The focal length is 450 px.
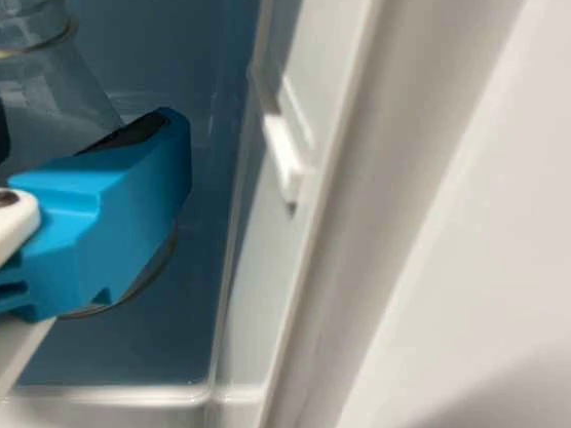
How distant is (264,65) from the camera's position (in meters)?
0.124

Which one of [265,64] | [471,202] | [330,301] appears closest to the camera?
[471,202]

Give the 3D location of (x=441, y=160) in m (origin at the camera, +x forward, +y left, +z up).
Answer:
(0.063, -0.022, 0.007)

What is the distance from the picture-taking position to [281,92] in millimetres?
101

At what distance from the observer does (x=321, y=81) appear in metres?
0.074

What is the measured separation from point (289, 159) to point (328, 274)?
0.023 metres

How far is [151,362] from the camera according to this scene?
0.222 meters

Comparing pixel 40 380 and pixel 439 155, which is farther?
pixel 40 380

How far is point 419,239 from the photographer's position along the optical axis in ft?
0.222

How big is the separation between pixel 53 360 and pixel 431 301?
205mm

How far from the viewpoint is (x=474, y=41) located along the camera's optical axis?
0.182 ft

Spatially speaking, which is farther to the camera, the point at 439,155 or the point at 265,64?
the point at 265,64

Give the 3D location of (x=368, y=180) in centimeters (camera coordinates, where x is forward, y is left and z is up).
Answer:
(6.9, -1.3, 0.5)

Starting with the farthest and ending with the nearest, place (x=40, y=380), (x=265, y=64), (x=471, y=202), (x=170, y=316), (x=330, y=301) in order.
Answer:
1. (x=170, y=316)
2. (x=40, y=380)
3. (x=265, y=64)
4. (x=330, y=301)
5. (x=471, y=202)

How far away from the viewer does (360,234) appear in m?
0.074

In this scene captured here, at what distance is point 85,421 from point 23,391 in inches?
1.29

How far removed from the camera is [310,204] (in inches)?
2.95

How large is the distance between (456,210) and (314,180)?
22 millimetres

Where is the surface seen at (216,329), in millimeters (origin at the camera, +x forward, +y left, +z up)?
(194, 30, -50)

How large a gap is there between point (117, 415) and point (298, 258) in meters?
0.165

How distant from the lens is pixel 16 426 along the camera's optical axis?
0.616ft

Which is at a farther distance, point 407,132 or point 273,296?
point 273,296

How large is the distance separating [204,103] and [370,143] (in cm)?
21.7
